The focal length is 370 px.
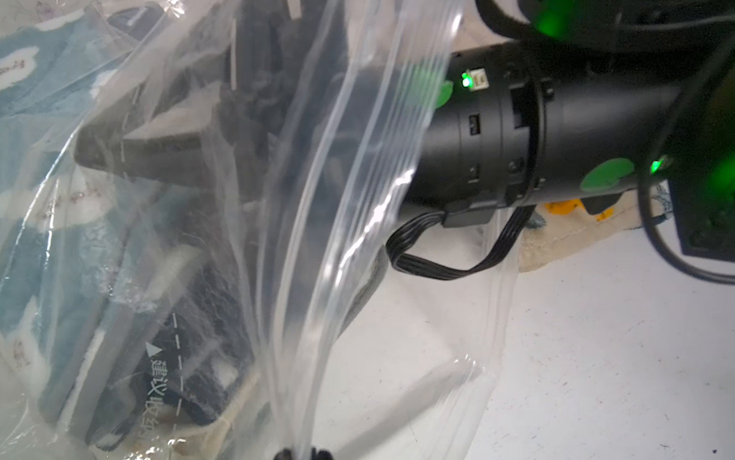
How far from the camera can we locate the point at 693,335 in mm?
396

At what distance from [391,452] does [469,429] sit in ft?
0.217

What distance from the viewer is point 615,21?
11.7 centimetres

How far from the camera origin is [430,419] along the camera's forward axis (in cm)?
29.4

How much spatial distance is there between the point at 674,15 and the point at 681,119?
0.035m

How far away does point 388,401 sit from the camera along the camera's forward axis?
0.292 metres

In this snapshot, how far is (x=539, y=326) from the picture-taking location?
362 mm

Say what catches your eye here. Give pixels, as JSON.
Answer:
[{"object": "vacuum bag", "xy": [327, 216]}]

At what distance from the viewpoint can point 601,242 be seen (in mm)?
432

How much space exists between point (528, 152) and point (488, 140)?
1.5 cm

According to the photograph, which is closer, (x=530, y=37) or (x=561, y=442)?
(x=530, y=37)

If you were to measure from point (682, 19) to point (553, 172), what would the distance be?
0.149 feet

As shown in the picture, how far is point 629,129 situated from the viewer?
5.38 inches

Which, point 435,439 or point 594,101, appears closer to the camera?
point 594,101

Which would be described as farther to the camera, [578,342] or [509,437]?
[578,342]

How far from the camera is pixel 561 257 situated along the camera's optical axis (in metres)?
0.408

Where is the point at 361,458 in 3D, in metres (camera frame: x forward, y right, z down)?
(0.266, -0.006, 0.157)

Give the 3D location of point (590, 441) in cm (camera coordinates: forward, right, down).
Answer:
(31.7, 17.1, 15.7)
